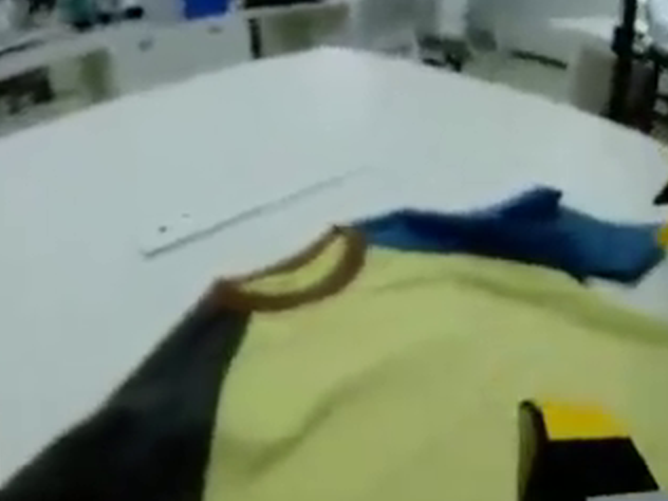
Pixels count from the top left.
If I drew a straight line from point (290, 400) to the blue sleeve at (510, 233), how long would it be? 0.224 m
Can you tell how far the blue sleeve at (510, 233) is from the camera? 0.356 m
distance camera point (341, 466) 0.219 m
Figure out whether point (290, 400) or point (220, 483) is nearer the camera. point (220, 483)
Calculate the distance from the dark sleeve at (130, 461) to point (220, 483). 0.048 m
